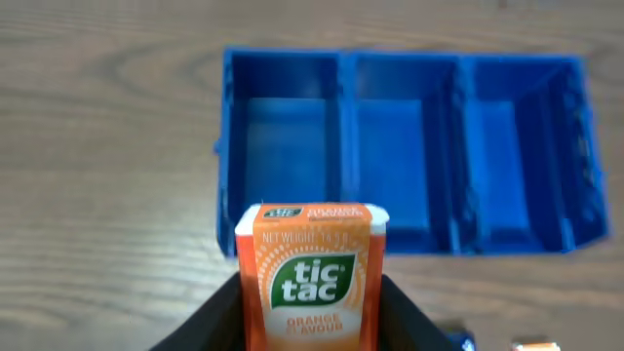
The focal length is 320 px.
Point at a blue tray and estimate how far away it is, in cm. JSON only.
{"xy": [445, 137], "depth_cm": 28.5}
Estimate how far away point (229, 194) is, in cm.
23.8
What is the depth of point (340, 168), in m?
0.238
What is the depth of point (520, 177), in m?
0.324
